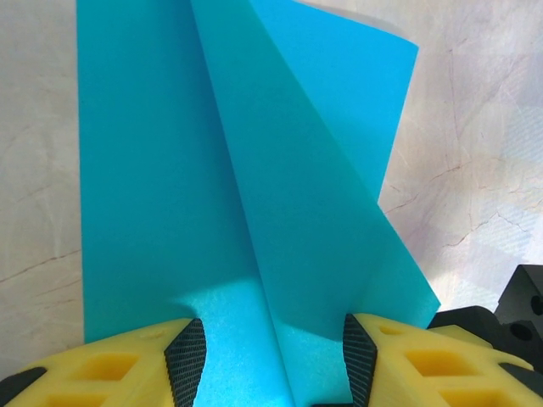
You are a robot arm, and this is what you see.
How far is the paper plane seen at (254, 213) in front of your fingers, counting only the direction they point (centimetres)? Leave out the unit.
0.7
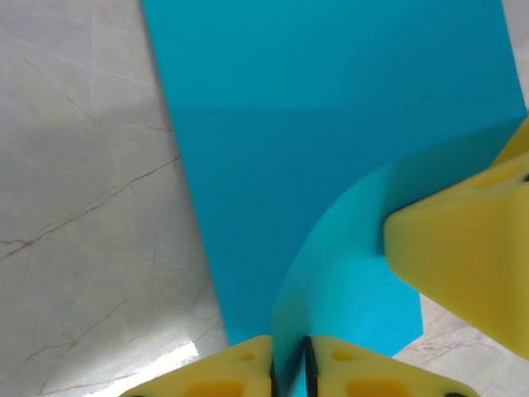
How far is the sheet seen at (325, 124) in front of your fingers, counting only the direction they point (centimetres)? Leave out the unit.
6.8
